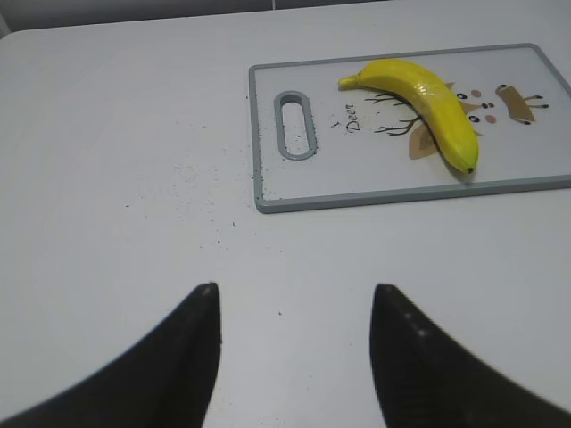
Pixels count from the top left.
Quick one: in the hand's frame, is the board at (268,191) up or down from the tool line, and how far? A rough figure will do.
down: 6 centimetres
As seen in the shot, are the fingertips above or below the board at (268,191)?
below
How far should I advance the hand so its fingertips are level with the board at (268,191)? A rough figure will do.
~29 centimetres
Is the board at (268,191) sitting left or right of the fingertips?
left
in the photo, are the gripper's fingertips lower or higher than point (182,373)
higher
